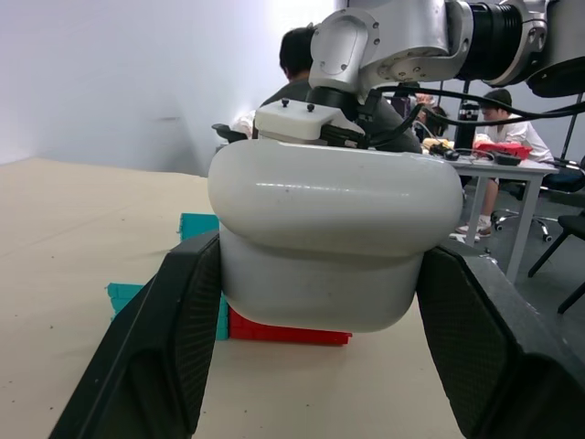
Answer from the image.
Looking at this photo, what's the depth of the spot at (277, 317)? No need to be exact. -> 9 cm
